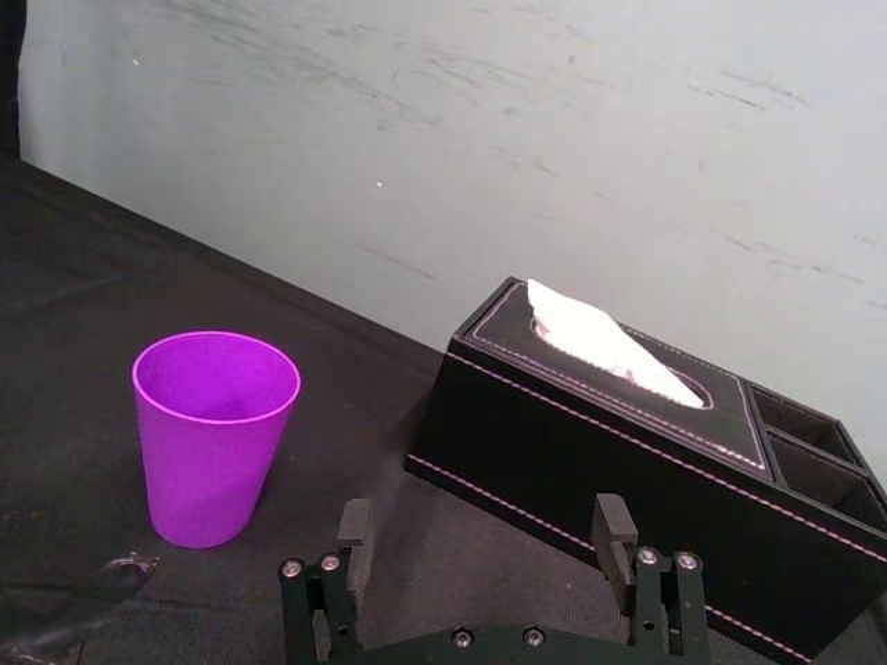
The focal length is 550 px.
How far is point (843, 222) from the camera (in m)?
0.54
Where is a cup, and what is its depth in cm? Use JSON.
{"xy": [216, 394], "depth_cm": 26.0}
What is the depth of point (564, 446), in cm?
28.4
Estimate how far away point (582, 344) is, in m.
0.31
